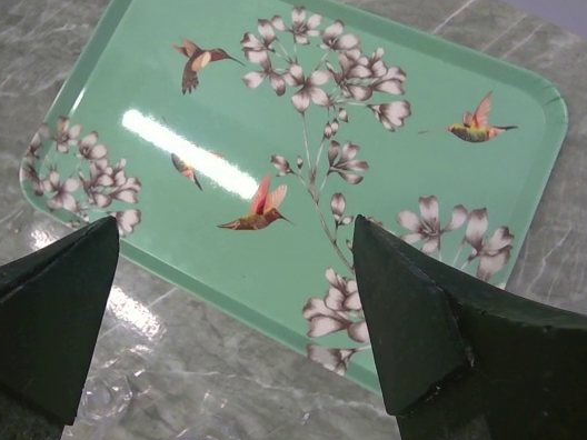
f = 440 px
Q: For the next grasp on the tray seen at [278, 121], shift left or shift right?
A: right
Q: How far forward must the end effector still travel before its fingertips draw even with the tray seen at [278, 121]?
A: 8.9 inches
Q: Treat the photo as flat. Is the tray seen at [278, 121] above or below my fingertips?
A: above
